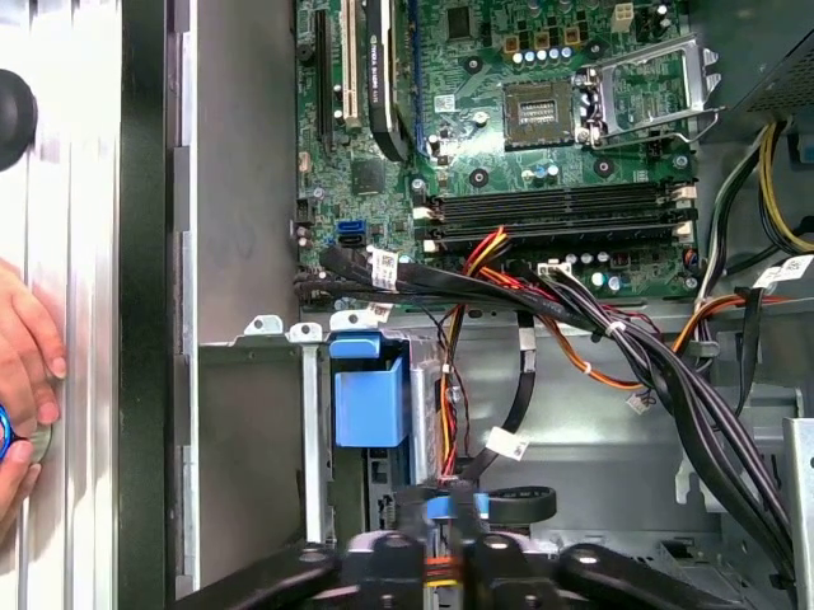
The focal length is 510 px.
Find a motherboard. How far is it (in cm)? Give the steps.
Position in the image: (455, 120)
Endpoints: (297, 144), (690, 149)
Apparent size = sqrt((690 - 297)**2 + (149 - 144)**2) = 393 px
Actual size ~ 24.3 cm
Depth = focal length * actual size / apparent size = 510 * 24.3 / 393 = 31.5 cm
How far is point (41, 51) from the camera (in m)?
0.400
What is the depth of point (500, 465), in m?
0.317
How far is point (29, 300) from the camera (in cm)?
36.8
